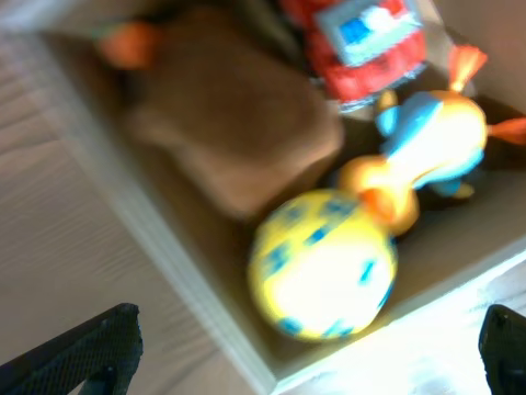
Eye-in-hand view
Holding the gripper in place, does the brown plush toy at column 235, row 113 have to shift left to align with it horizontally? True or false?
false
Would a person carrying the yellow toy at column 435, row 130 over to the brown plush toy at column 235, row 113 have to move it toward the right or the left side of the photo?
left
Would reaching the ball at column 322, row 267 require the gripper fingertips to move farther than 100 mm in a straight line? True or false?
false
Which vertical image direction gets the gripper lined up with the brown plush toy at column 235, row 113?
up
